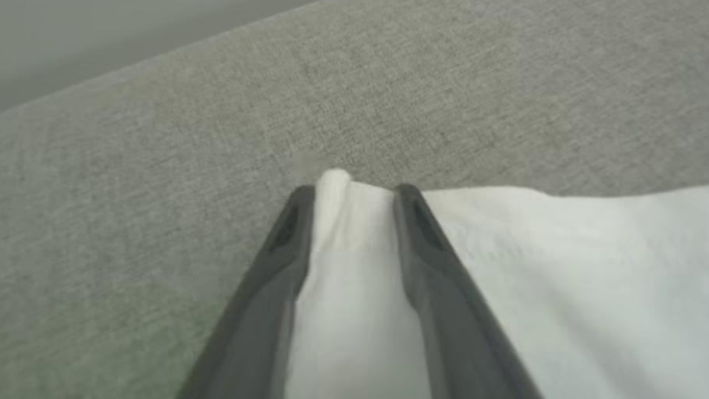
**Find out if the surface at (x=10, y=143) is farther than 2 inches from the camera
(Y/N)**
Y

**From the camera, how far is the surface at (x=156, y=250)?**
approximately 3.6 inches

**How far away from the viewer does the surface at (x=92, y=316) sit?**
approximately 3.4 inches

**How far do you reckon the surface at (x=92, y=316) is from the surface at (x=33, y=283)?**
approximately 0.7 inches

